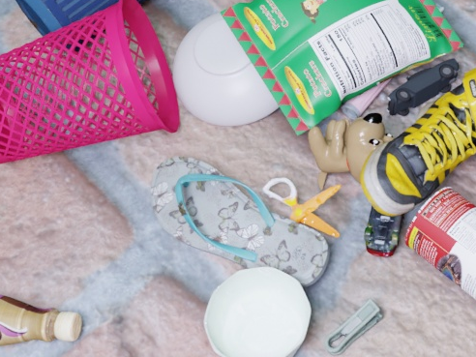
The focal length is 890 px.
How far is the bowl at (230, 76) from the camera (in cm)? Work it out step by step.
Opposite edges: (192, 27), (253, 122)
Physical size across the line of sight ≈ 15.0 cm
Apparent size = √((253 - 192)² + (122 - 27)²) = 113 px
Distance from the camera = focal length · physical size / apparent size = 890 · 15.0 / 113 = 118.1 cm
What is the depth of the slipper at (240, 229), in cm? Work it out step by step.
Opposite edges: (153, 179), (325, 271)
Physical size across the line of sight ≈ 23.2 cm
Apparent size = √((325 - 153)² + (271 - 179)²) = 195 px
Distance from the camera = focal length · physical size / apparent size = 890 · 23.2 / 195 = 105.9 cm
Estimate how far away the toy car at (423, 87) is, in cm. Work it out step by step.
Opposite edges: (388, 107), (459, 66)
Physical size across the line of sight ≈ 10.8 cm
Apparent size = √((459 - 388)² + (107 - 66)²) = 82 px
Distance from the camera = focal length · physical size / apparent size = 890 · 10.8 / 82 = 117.2 cm
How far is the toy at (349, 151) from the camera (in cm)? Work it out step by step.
Opposite edges: (312, 154), (391, 138)
Physical size across the line of sight ≈ 9.8 cm
Apparent size = √((391 - 312)² + (154 - 138)²) = 81 px
Distance from the camera = focal length · physical size / apparent size = 890 · 9.8 / 81 = 107.7 cm
